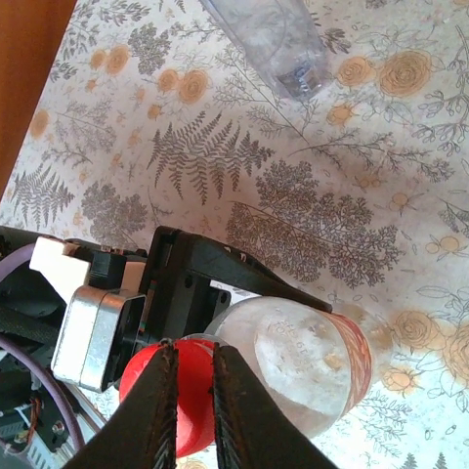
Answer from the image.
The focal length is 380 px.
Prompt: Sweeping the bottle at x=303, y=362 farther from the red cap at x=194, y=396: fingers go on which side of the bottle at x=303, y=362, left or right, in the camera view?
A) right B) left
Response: B

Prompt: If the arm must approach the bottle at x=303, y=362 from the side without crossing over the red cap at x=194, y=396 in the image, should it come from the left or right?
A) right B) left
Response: A

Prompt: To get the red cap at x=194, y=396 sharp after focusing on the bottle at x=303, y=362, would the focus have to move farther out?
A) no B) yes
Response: A

